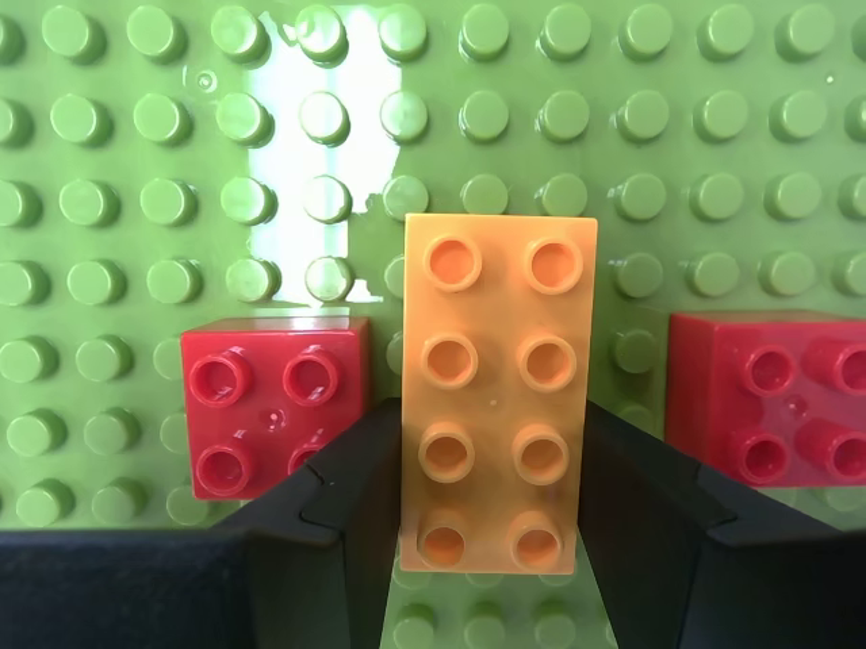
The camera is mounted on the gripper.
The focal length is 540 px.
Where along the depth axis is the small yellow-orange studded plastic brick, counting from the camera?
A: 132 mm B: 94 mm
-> B
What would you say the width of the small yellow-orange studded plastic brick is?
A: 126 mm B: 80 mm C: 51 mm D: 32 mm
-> D
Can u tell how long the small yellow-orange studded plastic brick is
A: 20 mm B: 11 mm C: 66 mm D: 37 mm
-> C
